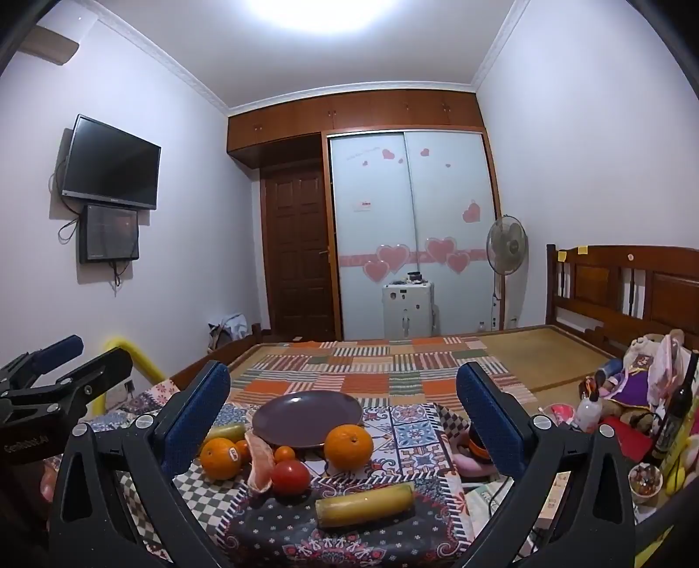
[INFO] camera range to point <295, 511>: 23.3 centimetres.
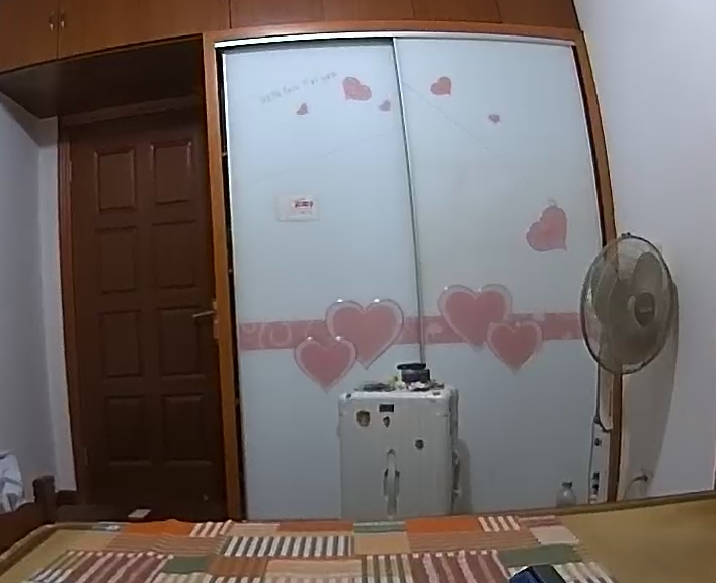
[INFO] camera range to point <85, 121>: 293.7 centimetres.
